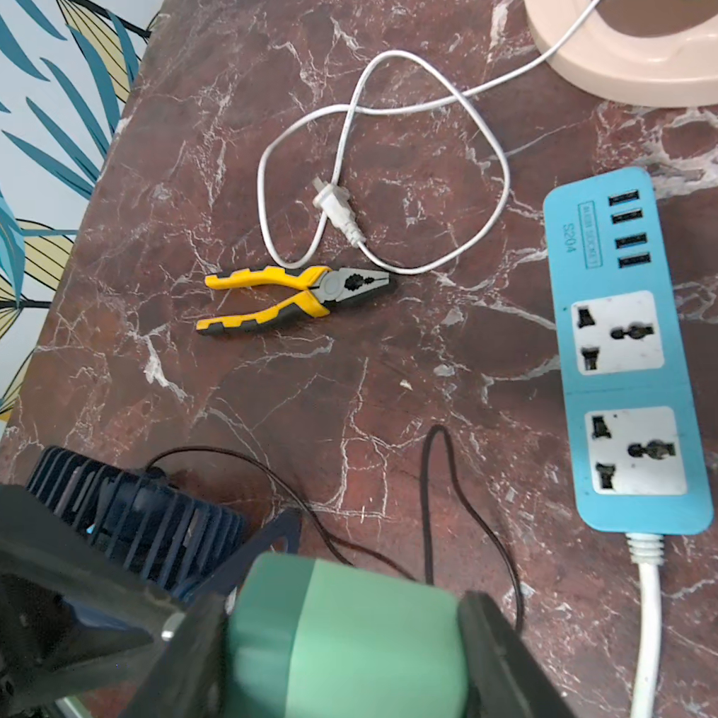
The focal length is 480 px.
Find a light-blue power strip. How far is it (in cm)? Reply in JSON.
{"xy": [643, 489], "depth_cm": 20.0}
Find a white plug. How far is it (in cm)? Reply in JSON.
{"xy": [332, 197], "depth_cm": 34.7}
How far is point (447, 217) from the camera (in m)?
0.316
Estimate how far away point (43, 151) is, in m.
0.585
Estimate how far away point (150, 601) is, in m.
0.131
